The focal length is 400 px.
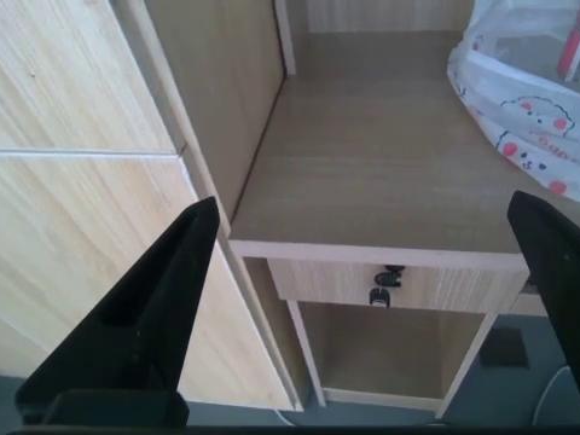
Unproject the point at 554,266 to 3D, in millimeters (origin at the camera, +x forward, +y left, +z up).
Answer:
(100, -71, -13)

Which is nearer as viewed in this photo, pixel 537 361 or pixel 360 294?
pixel 360 294

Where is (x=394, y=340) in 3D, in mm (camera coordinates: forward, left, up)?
(889, -242, -282)

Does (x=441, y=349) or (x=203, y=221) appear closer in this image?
(x=203, y=221)

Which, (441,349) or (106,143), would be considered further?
(441,349)

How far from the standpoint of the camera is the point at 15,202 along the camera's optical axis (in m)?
0.43

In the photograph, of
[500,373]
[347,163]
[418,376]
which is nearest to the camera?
[347,163]

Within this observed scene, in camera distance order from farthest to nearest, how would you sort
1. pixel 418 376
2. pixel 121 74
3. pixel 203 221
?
1. pixel 418 376
2. pixel 121 74
3. pixel 203 221

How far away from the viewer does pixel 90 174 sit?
380 millimetres

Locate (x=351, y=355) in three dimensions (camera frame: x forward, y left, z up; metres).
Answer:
(0.883, -0.140, -0.313)

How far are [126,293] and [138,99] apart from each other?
250mm

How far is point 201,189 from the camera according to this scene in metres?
0.38

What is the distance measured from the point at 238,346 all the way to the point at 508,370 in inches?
27.98

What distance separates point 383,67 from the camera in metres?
0.59

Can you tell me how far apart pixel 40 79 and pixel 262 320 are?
401 mm

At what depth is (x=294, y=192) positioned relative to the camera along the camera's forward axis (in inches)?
17.76

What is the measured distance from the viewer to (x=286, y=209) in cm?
43.6

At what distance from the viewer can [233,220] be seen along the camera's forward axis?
17.19 inches

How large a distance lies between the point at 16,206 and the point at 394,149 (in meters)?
0.42

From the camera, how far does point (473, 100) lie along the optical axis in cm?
45.6

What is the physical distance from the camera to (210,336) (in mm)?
621

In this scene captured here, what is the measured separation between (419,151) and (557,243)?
389 millimetres

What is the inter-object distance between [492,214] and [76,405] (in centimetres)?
40.9
